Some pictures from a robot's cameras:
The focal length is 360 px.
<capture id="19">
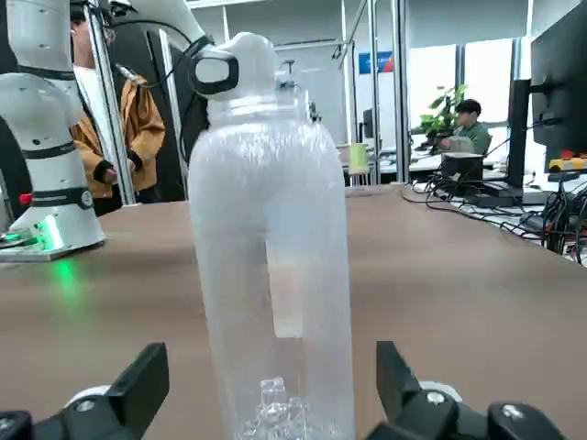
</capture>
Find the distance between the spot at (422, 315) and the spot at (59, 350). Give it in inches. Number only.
17.1
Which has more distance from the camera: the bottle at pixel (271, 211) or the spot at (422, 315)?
spot at (422, 315)
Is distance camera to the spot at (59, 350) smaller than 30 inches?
yes
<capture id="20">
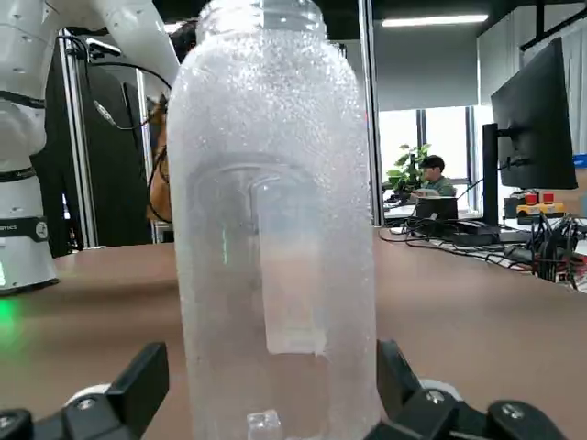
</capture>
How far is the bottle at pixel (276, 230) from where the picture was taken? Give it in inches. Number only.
5.2
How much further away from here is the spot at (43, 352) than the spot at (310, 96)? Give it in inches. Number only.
11.1
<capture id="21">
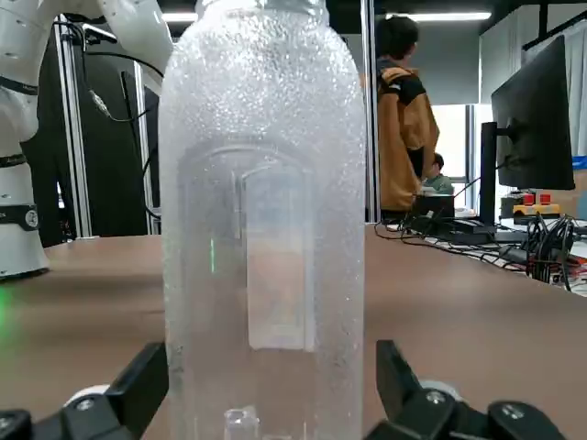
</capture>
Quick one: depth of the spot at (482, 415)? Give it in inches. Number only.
3.9
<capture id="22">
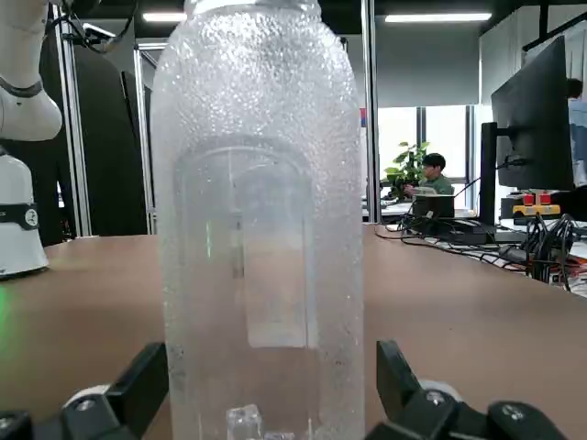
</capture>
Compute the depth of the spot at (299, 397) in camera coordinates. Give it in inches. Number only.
5.6
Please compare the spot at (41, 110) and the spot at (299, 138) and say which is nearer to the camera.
spot at (299, 138)
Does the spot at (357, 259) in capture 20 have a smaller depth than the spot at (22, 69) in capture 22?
yes
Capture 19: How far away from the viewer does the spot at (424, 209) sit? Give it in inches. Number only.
38.5
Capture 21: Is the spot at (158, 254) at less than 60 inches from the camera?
yes
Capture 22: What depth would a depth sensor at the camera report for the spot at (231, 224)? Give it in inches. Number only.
5.3
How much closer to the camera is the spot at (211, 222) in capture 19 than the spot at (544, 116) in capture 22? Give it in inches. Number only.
24.3
